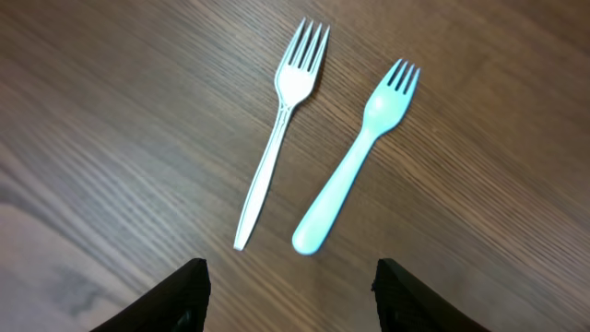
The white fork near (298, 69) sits 15 cm from the gripper's fingertips.
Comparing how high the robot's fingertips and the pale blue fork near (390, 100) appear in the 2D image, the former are lower.
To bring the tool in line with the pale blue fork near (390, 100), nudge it right.
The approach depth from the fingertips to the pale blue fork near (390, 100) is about 13 cm.
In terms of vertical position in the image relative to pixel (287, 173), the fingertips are further down.
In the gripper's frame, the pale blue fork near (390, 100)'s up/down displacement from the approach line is 2 cm up.
